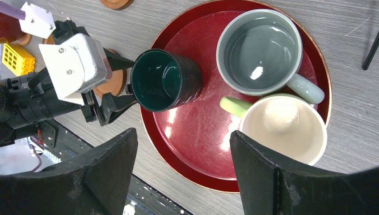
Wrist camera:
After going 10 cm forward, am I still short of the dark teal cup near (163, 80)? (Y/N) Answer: Y
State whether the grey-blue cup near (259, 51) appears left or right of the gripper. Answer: right
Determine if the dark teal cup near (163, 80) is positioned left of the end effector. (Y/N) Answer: Y
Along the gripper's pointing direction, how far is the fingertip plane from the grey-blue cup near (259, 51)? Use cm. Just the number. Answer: 16.3
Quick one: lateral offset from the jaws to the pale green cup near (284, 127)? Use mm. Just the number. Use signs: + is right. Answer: +147
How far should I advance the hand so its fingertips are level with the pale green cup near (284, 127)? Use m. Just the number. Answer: 0.081
